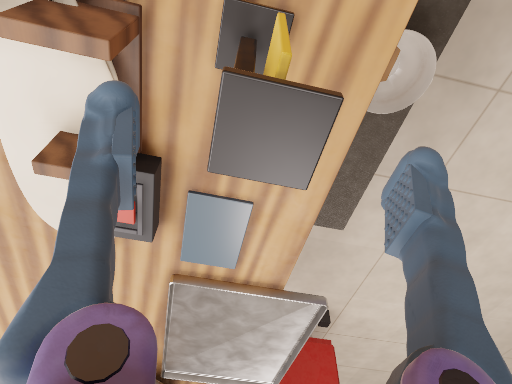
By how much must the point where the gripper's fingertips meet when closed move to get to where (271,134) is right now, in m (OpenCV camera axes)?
(0.005, -0.021, 0.100)

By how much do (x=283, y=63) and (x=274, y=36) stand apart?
8.8 cm

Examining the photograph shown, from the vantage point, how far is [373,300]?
2.31 m

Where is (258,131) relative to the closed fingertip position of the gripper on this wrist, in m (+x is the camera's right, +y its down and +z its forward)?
(-0.004, -0.023, 0.098)

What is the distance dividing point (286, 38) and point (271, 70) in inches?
1.08

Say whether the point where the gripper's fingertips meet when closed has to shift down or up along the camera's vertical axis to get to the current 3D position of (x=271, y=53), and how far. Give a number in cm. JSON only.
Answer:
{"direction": "up", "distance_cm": 10.6}

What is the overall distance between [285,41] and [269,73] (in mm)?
41

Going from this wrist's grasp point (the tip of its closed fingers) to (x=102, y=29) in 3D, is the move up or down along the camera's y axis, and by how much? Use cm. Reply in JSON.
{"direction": "up", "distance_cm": 13.8}

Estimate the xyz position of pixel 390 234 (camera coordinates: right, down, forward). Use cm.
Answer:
(4.6, 1.5, 11.6)

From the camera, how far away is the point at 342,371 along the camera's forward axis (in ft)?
9.96

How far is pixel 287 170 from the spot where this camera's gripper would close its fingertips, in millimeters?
120

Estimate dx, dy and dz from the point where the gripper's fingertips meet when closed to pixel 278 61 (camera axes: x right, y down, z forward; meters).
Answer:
(0.010, -0.072, 0.101)

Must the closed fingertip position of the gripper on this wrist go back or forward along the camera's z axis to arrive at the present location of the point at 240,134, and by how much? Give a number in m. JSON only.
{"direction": "forward", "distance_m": 0.100}

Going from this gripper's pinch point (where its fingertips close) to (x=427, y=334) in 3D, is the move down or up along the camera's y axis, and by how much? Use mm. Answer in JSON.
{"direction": "down", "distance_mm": 52}

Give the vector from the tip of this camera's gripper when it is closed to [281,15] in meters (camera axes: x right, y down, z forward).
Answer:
(0.017, -0.144, 0.176)

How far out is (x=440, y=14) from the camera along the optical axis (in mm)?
1179

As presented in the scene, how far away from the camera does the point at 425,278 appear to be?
9.1 cm

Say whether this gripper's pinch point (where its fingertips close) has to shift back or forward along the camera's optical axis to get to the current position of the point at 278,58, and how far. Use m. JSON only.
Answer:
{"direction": "forward", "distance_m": 0.104}

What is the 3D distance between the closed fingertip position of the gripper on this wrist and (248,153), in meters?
0.11

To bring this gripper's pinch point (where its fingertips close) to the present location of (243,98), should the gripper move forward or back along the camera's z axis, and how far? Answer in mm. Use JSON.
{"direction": "forward", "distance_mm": 83}
